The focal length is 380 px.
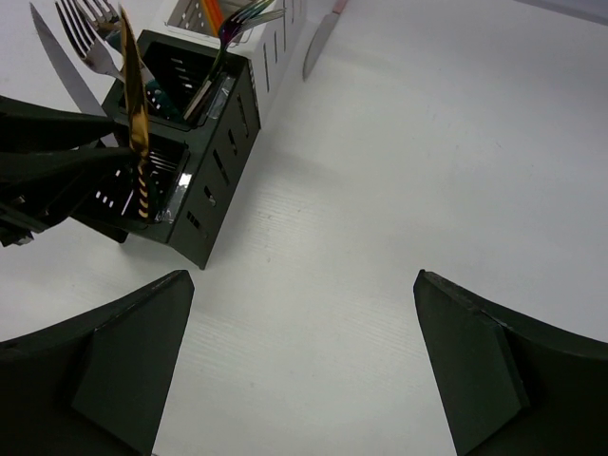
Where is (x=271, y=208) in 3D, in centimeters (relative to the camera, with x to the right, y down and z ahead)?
(-3.4, -2.1, 43.8)

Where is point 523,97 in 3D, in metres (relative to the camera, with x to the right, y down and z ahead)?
(0.292, -0.169, 0.483)

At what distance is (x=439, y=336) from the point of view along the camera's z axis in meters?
0.12

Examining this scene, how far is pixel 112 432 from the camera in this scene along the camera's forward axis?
0.292ft

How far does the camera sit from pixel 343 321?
403mm

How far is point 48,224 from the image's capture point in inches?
10.37

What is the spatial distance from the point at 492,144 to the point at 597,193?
135mm

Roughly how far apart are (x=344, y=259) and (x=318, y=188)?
9.0 cm

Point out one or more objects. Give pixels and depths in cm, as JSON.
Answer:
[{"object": "pale knife", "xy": [318, 43], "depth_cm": 50.5}]

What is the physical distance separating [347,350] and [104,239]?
298 mm

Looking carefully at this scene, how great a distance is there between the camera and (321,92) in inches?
19.00

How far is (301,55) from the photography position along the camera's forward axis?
19.63 inches

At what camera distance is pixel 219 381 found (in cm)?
38.5

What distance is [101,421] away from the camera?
0.08 m

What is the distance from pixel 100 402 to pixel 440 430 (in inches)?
15.08

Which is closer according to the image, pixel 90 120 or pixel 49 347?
pixel 49 347

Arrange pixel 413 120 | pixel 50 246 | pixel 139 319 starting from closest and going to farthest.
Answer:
1. pixel 139 319
2. pixel 50 246
3. pixel 413 120

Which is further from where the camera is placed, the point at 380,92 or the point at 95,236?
the point at 380,92
